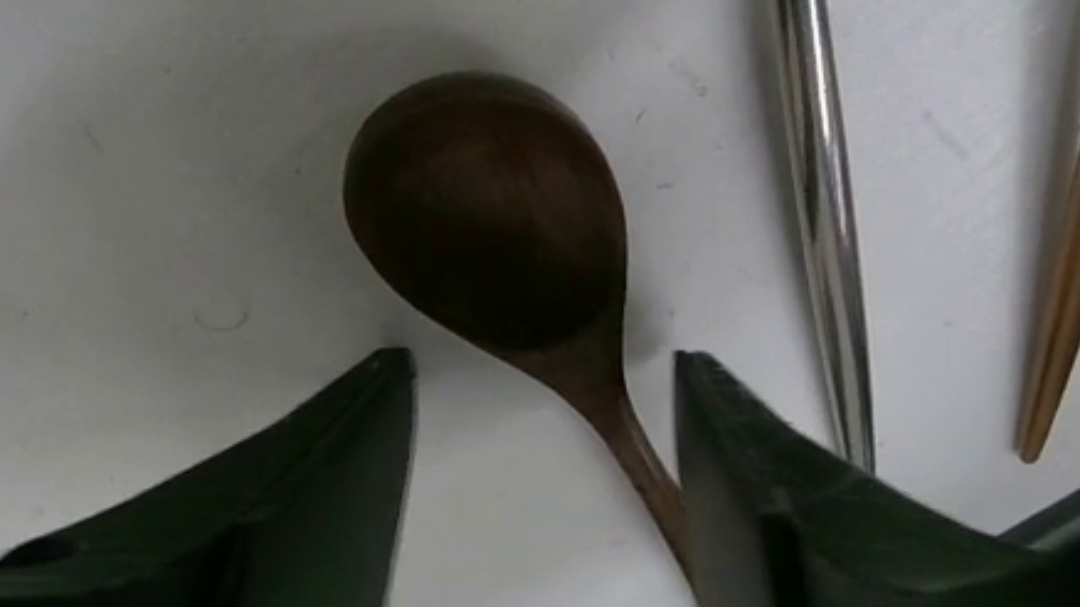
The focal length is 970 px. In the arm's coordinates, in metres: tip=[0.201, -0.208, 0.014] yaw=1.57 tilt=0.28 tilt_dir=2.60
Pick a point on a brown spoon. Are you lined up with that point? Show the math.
Brown spoon: at (482, 201)
Spot straight below the gripper: (536, 370)
Offset right in the picture ≈ -0.007 m
Offset up in the picture ≈ 0.038 m
Picture right, in the arm's axes = (cos(yaw), sin(yaw)) = (cos(1.57), sin(1.57)) = (0.001, 1.000)
Picture up, in the arm's axes = (-sin(yaw), cos(yaw)) = (-1.000, 0.001)
Move = offset right × picture right + offset up × picture up = -0.007 × (0.001, 1.000) + 0.038 × (-1.000, 0.001) = (-0.038, -0.007) m
Goal = tip + move = (0.201, -0.208) + (-0.038, -0.007) = (0.163, -0.215) m
Length of the move = √((-0.038)² + (-0.007)²) = 0.039 m
Lined up (within 0.02 m)? 0.039 ≥ 0.02, so no
